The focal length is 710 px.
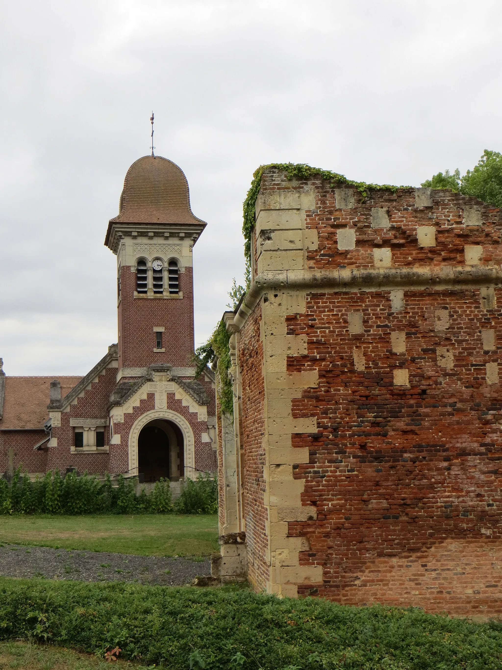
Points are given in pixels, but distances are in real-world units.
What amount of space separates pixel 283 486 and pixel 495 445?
2.79 metres

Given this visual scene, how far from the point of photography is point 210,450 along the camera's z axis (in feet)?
102

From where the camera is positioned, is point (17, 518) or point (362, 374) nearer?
point (362, 374)

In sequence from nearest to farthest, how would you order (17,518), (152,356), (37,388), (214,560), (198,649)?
1. (198,649)
2. (214,560)
3. (17,518)
4. (152,356)
5. (37,388)

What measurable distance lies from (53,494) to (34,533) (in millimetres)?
7267

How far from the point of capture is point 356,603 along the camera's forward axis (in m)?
8.65

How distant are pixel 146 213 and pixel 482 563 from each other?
2717cm

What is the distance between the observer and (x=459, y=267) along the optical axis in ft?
30.8

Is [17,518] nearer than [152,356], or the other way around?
[17,518]

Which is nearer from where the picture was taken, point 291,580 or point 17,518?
point 291,580

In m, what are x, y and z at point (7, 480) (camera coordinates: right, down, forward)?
(-11.74, 7.02, 34.22)

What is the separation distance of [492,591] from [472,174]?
62.2 ft

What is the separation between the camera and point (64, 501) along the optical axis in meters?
27.3

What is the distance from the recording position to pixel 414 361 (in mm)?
9195

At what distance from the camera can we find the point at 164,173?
115ft

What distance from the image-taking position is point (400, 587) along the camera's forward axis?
8703mm

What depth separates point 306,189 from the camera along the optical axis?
951 centimetres

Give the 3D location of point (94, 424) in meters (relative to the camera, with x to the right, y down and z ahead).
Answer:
(-7.14, 4.10, 32.41)

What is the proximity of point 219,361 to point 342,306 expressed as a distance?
6.00 m

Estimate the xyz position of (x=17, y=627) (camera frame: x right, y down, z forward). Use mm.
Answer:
(-2574, 3218, 7801)

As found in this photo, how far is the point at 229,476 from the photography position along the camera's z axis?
14.4 m

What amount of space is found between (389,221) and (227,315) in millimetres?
4296

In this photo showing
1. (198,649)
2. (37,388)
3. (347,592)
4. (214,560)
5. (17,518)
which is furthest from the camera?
(37,388)
